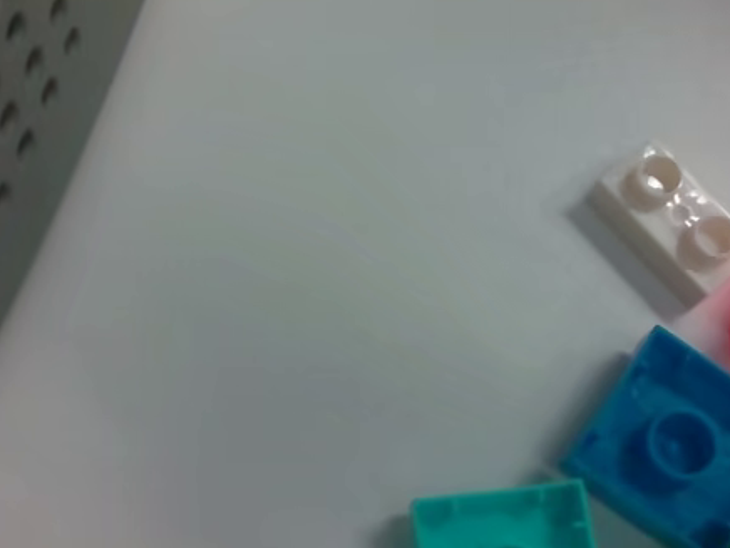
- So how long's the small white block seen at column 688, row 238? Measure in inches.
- 1 in
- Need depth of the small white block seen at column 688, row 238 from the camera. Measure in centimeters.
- 20 cm
